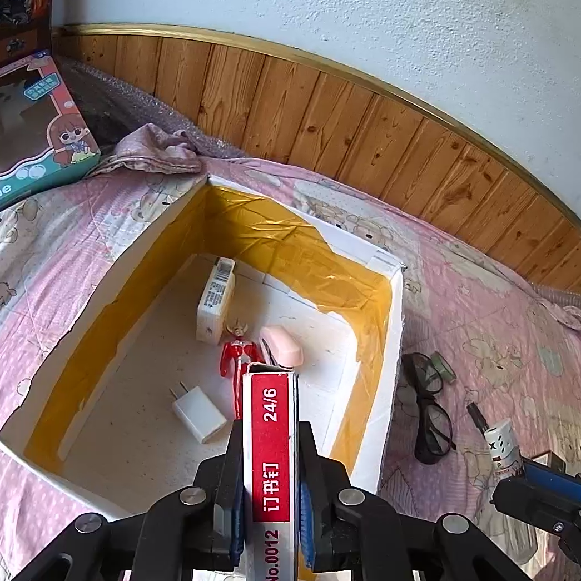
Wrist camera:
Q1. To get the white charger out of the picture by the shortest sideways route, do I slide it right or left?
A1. Left.

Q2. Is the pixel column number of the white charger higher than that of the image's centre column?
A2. No.

